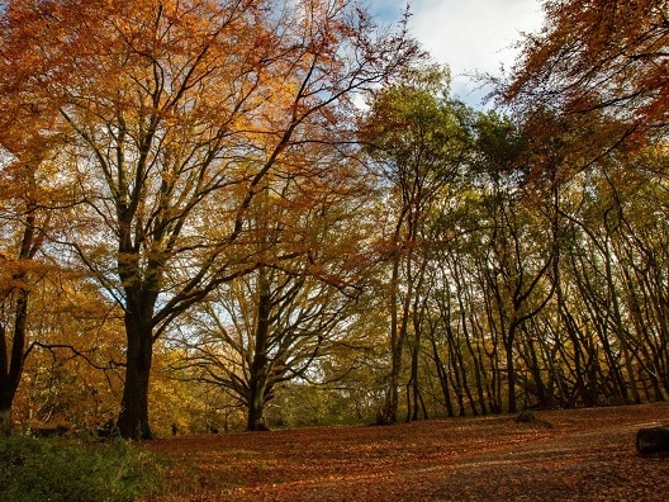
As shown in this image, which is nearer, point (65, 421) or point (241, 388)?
point (65, 421)

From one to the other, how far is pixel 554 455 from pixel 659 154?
11900 millimetres

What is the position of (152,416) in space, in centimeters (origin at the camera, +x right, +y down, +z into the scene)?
(-851, 766, 2136)

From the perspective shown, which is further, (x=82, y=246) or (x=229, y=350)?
(x=229, y=350)

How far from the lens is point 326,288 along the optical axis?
50.4 ft

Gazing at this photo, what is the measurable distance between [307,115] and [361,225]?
7.11 m

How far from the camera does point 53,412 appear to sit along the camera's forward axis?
61.1 ft

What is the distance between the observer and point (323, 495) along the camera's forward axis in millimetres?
6239

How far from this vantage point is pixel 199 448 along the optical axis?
1056 centimetres

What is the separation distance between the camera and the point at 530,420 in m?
12.9

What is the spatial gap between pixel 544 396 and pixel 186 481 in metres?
16.4

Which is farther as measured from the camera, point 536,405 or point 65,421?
point 536,405

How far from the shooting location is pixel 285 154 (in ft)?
34.0

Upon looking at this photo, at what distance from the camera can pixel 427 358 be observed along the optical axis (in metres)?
25.5

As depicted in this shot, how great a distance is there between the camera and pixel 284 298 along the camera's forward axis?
16.7 metres

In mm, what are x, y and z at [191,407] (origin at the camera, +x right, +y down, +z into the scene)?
(-7653, 8277, 24602)

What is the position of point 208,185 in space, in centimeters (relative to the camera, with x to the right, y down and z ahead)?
(-330, -171, 1180)

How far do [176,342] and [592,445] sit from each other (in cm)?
1449

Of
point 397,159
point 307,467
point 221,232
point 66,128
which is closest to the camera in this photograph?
point 307,467

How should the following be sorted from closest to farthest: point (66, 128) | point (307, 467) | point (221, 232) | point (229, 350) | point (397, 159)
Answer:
1. point (307, 467)
2. point (66, 128)
3. point (221, 232)
4. point (397, 159)
5. point (229, 350)

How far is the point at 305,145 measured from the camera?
36.2 ft

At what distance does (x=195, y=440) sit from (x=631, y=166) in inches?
552

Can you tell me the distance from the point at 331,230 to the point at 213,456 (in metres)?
8.14
